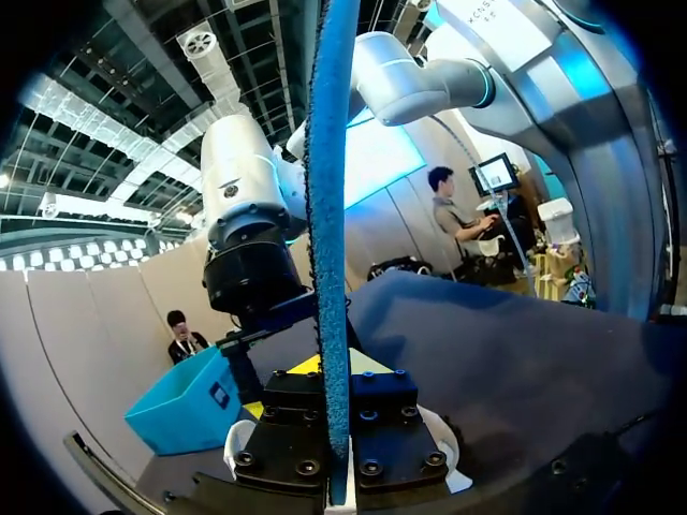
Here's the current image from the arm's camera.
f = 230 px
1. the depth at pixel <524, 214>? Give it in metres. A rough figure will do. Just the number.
1.74
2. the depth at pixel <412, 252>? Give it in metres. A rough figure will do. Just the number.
2.18
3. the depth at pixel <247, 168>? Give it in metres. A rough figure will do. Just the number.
0.21
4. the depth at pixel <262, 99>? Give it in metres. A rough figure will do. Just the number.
4.16
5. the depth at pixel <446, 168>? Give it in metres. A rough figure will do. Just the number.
1.73
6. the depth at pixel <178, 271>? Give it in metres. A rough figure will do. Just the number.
2.16
